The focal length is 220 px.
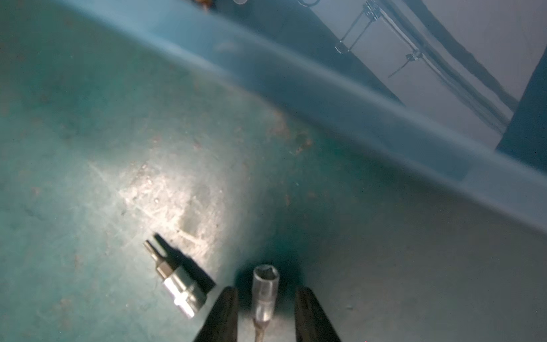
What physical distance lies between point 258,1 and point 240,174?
0.218ft

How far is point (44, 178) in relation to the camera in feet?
0.30

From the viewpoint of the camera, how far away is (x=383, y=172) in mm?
102

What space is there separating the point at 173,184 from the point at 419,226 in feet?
0.37

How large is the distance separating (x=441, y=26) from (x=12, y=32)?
0.580 feet

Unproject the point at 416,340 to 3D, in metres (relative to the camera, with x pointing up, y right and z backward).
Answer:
(-0.075, 0.067, -0.110)

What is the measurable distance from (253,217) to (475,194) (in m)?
0.10

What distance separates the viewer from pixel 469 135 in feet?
0.33

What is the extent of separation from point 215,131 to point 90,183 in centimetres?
6.1

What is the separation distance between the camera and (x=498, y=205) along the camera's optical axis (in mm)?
106

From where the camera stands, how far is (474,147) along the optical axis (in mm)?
103

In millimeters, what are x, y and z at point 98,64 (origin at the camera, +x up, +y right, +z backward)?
(42, -74, -91)

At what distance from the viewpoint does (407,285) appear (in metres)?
0.11

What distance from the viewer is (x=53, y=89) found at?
90 millimetres

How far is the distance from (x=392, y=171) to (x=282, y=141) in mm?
50

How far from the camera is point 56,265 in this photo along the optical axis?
0.316 feet

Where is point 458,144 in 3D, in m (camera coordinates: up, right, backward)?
(0.010, 0.079, -0.103)

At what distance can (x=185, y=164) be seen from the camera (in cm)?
9.7
